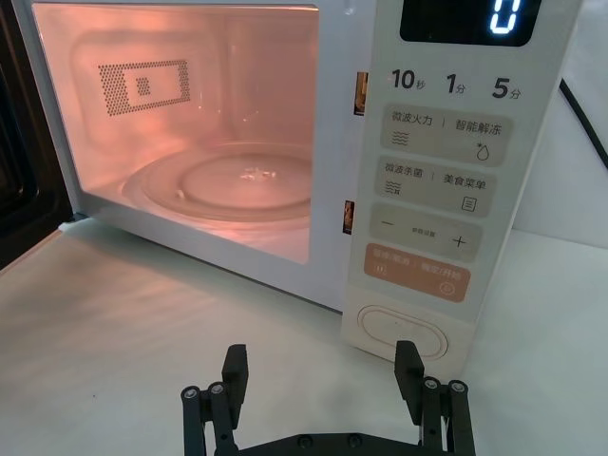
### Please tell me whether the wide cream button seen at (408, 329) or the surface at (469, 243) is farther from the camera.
wide cream button seen at (408, 329)

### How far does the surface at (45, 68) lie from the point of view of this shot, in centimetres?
34.8

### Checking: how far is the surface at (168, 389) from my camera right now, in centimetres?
24.6

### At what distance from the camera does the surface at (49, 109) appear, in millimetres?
365

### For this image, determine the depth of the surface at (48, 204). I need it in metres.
0.396

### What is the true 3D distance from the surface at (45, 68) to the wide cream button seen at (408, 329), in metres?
0.393

